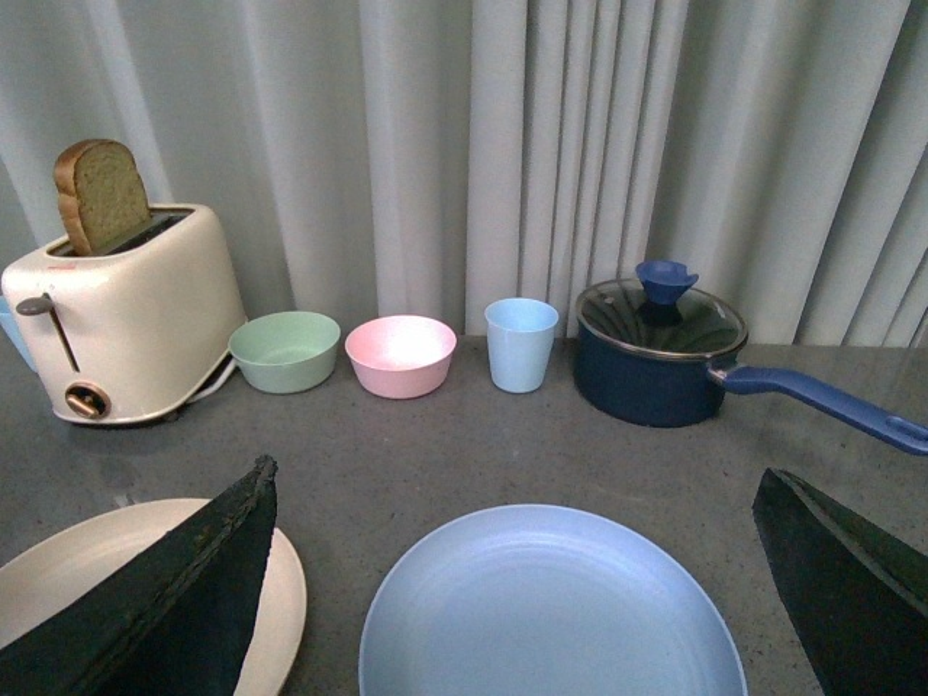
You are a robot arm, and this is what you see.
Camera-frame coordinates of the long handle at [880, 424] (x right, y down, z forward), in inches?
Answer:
(12.0, 2.0, 16.5)
